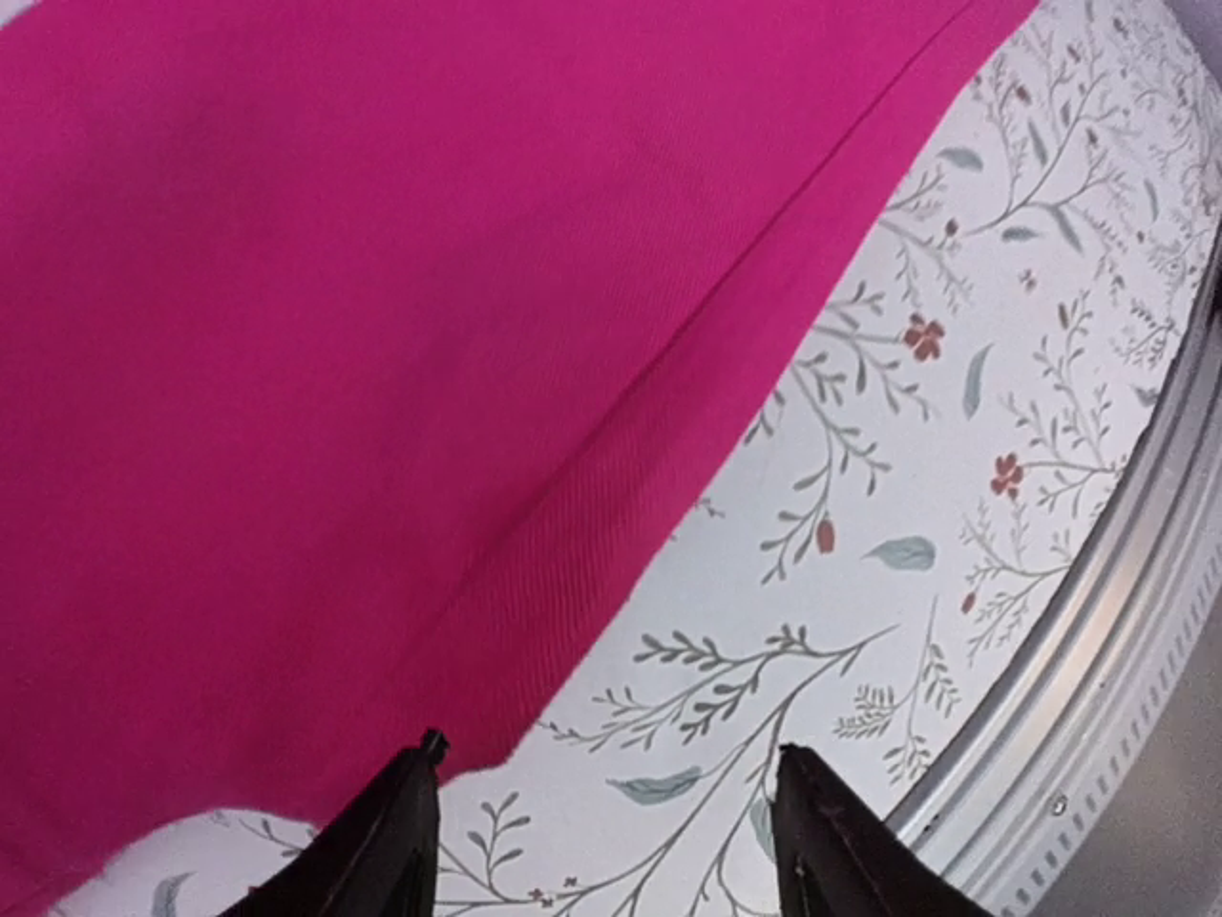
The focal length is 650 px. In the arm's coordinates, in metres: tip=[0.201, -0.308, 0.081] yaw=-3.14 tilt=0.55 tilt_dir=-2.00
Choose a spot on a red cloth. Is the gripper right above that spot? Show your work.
Red cloth: at (401, 300)
Going straight down, the gripper lands at: (537, 660)
Error right in the image ~ -0.037 m
Error up in the image ~ 0.093 m
Image right, in the arm's axes = (cos(yaw), sin(yaw)) = (cos(-3.14), sin(-3.14)) = (-1.000, -0.002)
Image up, in the arm's axes = (-sin(yaw), cos(yaw)) = (0.002, -1.000)
Move = error right * image right + error up * image up = -0.037 * (-1.000, -0.002) + 0.093 * (0.002, -1.000) = (0.037, -0.093) m
Goal = tip + move = (0.201, -0.308) + (0.037, -0.093) = (0.238, -0.401) m
Distance to move = sqrt(0.037**2 + (-0.093)**2) = 0.100 m
Lined up (within 0.02 m)? 0.100 >= 0.02, so no
